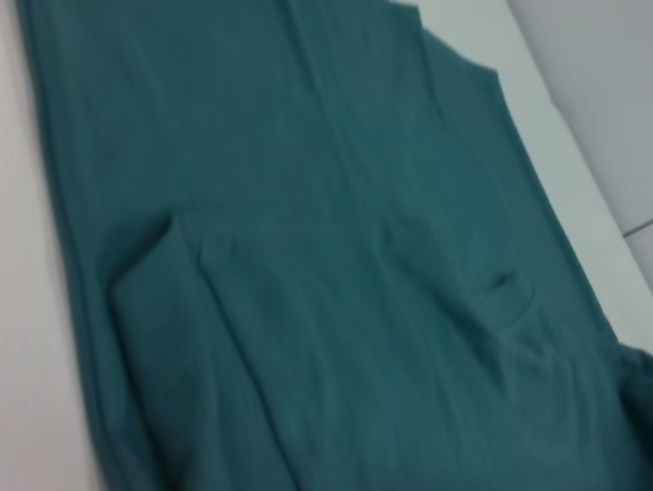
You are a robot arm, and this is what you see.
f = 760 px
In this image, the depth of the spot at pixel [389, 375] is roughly 33 cm.
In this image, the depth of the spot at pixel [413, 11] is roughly 61 cm.
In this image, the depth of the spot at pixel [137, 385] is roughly 22 cm.
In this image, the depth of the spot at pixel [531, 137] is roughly 77 cm.
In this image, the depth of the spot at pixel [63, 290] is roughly 22 cm.
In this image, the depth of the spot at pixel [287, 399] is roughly 27 cm.
